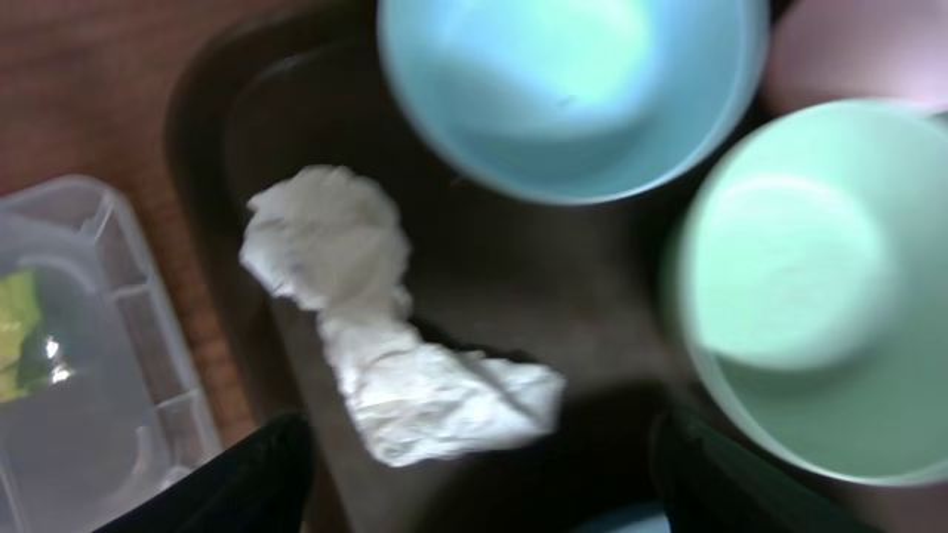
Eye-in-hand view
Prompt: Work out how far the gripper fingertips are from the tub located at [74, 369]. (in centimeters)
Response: 17.4

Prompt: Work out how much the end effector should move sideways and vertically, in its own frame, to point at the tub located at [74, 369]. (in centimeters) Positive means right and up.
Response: (-15.2, -4.2)

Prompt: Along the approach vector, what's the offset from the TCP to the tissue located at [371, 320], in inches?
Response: 2.7

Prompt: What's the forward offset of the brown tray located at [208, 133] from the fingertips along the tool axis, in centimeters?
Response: 12.4

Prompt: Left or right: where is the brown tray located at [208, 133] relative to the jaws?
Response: left

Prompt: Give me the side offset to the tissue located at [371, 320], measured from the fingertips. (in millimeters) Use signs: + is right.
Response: -36

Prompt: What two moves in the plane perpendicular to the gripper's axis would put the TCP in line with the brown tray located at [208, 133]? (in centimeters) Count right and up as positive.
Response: (-10.7, 3.6)

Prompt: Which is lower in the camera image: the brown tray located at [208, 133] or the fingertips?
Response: the fingertips

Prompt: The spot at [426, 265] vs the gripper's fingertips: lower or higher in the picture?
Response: higher

